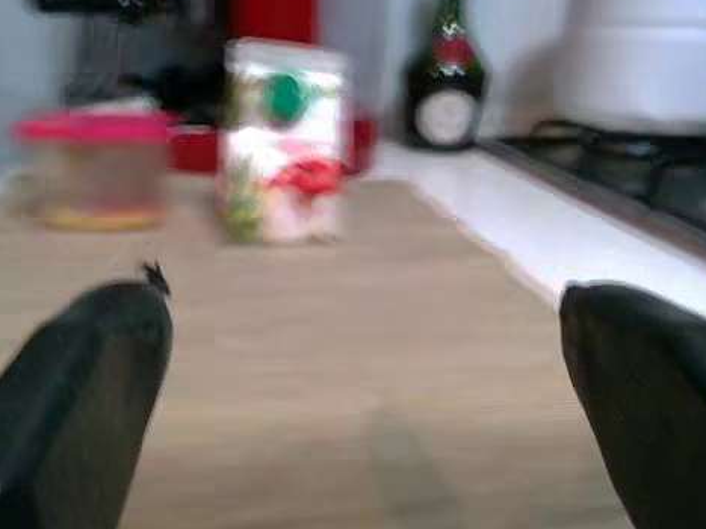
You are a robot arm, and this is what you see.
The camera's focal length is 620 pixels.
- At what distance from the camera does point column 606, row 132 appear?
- 62.9 cm
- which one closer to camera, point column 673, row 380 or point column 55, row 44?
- point column 673, row 380
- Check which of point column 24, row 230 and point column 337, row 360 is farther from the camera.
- point column 24, row 230
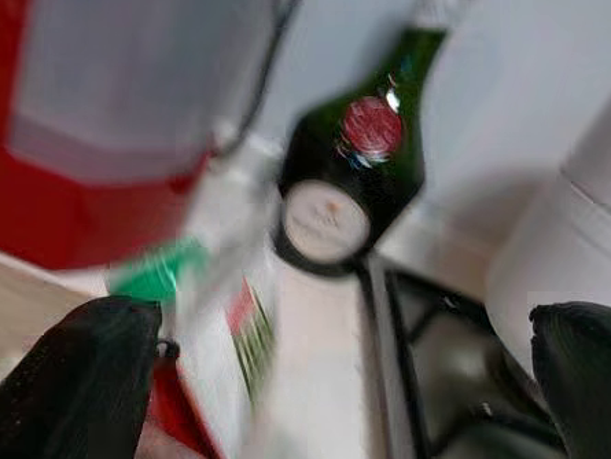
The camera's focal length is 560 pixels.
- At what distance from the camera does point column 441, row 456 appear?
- 27.3 cm
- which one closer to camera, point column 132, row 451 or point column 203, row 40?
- point column 132, row 451
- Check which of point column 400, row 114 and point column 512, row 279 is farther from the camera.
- point column 400, row 114
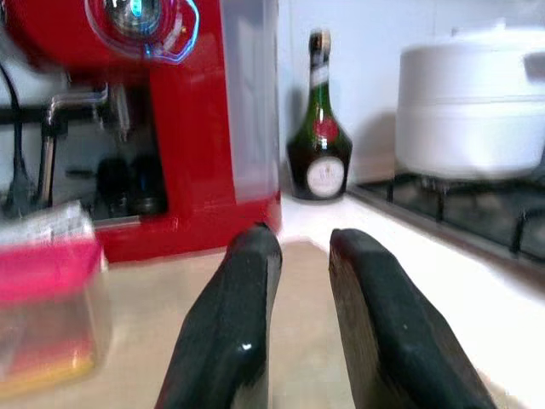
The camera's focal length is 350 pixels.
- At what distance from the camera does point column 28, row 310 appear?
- 20.6 cm
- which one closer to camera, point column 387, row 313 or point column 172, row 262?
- point column 387, row 313
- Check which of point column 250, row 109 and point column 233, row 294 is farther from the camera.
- point column 250, row 109
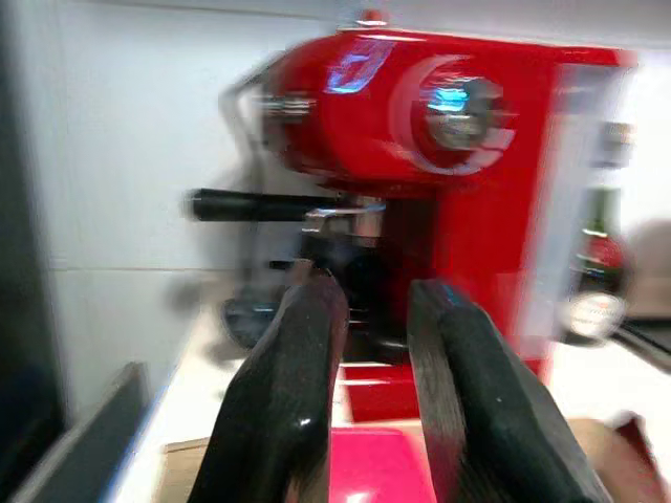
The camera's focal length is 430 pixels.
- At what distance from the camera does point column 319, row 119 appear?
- 26.5 cm
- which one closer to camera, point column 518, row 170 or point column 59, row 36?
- point column 518, row 170
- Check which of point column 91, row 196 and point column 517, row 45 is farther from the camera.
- point column 91, row 196
